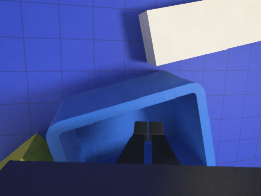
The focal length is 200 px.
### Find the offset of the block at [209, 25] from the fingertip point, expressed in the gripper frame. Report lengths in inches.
right: 2.1, up: 3.0 and forward: 1.6

